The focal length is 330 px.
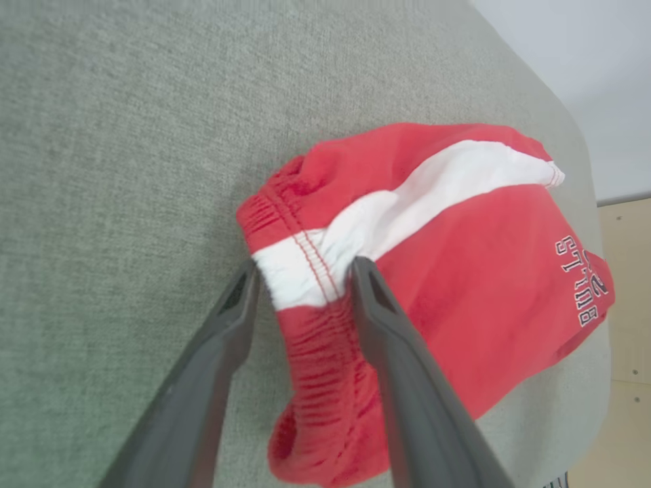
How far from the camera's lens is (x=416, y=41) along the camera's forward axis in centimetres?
23.5

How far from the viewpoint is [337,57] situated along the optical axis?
0.175 metres

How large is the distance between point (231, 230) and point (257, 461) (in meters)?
0.094

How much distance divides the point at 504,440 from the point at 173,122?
322mm

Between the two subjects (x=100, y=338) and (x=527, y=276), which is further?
(x=527, y=276)

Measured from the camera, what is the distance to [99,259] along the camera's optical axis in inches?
3.75

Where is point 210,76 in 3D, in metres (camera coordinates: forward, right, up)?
(0.125, -0.044, 0.064)

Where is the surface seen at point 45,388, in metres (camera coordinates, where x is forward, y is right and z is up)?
(0.084, -0.080, -0.041)

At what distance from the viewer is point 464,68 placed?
0.281 metres

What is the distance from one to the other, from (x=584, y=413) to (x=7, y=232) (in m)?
0.557

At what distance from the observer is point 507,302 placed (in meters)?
0.186

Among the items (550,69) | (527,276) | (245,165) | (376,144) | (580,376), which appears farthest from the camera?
(550,69)

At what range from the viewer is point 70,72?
9.5 centimetres

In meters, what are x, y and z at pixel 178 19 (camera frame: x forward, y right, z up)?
(0.120, -0.054, 0.084)

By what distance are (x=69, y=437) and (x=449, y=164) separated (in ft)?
0.629

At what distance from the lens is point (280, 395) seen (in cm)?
13.3

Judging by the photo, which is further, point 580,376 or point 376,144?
point 580,376

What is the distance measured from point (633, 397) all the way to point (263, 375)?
1335 millimetres

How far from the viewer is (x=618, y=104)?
679 mm

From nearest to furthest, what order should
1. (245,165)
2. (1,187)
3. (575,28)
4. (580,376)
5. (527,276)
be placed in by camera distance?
(1,187) → (245,165) → (527,276) → (580,376) → (575,28)

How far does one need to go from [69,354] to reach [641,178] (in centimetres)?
133.7

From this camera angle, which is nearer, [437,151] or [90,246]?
[90,246]

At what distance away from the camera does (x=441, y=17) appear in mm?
271
